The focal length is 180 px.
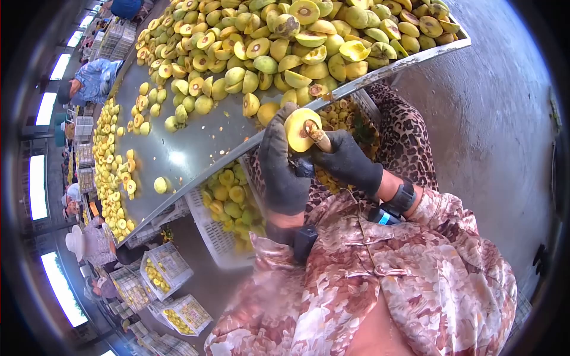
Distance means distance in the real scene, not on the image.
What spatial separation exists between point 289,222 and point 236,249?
0.674 metres

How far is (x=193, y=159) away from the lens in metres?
0.536

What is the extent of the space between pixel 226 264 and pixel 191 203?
1.046 ft

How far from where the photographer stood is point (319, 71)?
13.81 inches

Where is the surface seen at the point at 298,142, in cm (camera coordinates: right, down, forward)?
(1.5, -5.2, 27.8)

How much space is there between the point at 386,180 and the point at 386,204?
5.0cm

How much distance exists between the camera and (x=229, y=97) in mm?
476

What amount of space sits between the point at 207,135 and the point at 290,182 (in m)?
0.374

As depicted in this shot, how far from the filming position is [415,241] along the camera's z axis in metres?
0.172

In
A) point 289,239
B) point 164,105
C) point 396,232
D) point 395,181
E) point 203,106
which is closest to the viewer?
point 396,232

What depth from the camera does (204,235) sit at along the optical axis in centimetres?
70.7

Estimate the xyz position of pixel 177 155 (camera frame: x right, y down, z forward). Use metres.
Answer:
(-0.398, -0.072, 0.559)

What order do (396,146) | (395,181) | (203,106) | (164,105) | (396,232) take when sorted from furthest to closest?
1. (164,105)
2. (203,106)
3. (396,146)
4. (395,181)
5. (396,232)

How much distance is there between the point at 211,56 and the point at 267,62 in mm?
194

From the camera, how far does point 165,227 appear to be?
1.148m

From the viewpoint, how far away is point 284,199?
0.279 metres

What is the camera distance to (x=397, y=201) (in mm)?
248

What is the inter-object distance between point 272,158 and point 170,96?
0.615m

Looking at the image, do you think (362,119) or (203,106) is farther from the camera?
(362,119)

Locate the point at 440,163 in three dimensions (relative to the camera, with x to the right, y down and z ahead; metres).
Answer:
(0.712, -0.055, 0.643)

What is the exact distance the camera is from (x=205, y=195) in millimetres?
718

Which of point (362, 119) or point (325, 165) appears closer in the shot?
point (325, 165)
